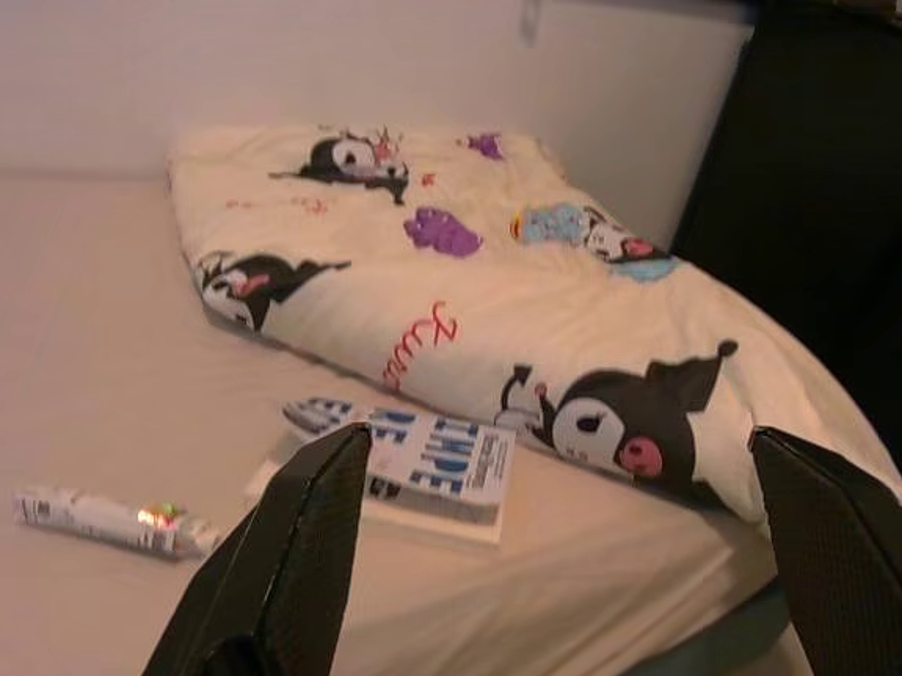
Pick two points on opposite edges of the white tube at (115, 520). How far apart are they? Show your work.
True size ≈ 2.6 cm
Edges: (111, 541), (120, 503)
Size in pixels = √((120 − 111)² + (541 − 503)²) = 39 px
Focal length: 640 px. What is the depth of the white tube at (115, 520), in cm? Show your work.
Depth = focal length × true size / size in pixels = 640 × 2.6 / 39 = 42.7 cm
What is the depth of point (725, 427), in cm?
53.5
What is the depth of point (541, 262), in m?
0.840
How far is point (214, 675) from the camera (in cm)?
6.4
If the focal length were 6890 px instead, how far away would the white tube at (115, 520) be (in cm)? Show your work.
Depth = focal length × true size / size in pixels = 6890 × 2.6 / 39 = 459.3 cm
